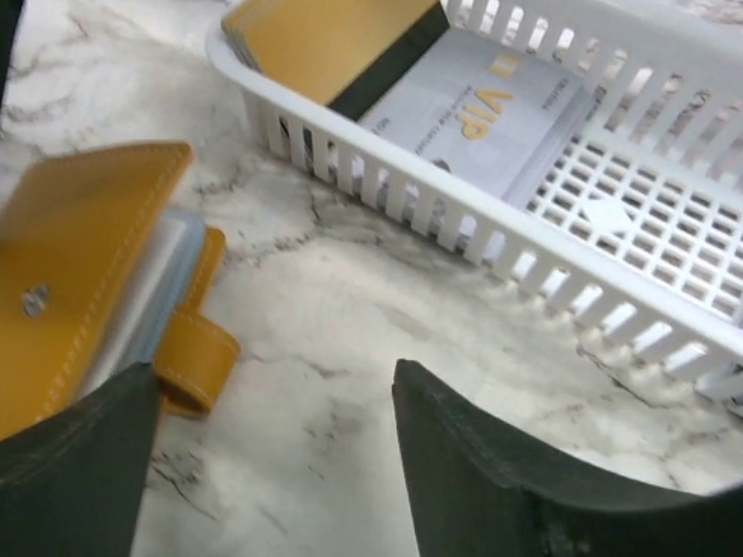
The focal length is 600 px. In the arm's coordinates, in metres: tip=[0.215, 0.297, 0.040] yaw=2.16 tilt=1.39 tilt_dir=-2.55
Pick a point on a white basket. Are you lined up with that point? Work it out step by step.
White basket: pixel (648, 235)
Going straight down, the gripper lands at: (280, 414)
Offset right in the picture ~ 0.122 m
Offset up in the picture ~ 0.056 m
Picture right, in the arm's axes = (cos(yaw), sin(yaw)) = (cos(2.16), sin(2.16)) = (-0.556, 0.831)
Picture up, in the arm's axes = (-sin(yaw), cos(yaw)) = (-0.831, -0.556)
Move = offset right * picture right + offset up * picture up = 0.122 * (-0.556, 0.831) + 0.056 * (-0.831, -0.556) = (-0.114, 0.070) m
New position = tip + move = (0.215, 0.297) + (-0.114, 0.070) = (0.101, 0.367) m
Distance to move = sqrt((-0.114)**2 + 0.070**2) = 0.134 m
Lined up (within 0.02 m)? 0.134 >= 0.02, so no
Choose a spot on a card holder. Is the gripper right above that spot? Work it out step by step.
Card holder: pixel (9, 353)
Going straight down, the gripper lands at: (280, 414)
Offset right in the picture ~ -0.063 m
Offset up in the picture ~ 0.003 m
Picture right, in the arm's axes = (cos(yaw), sin(yaw)) = (cos(2.16), sin(2.16)) = (-0.556, 0.831)
Picture up, in the arm's axes = (-sin(yaw), cos(yaw)) = (-0.831, -0.556)
Move = offset right * picture right + offset up * picture up = -0.063 * (-0.556, 0.831) + 0.003 * (-0.831, -0.556) = (0.033, -0.054) m
New position = tip + move = (0.215, 0.297) + (0.033, -0.054) = (0.248, 0.243) m
Distance to move = sqrt(0.033**2 + (-0.054)**2) = 0.063 m
Lined up (within 0.02 m)? 0.063 >= 0.02, so no
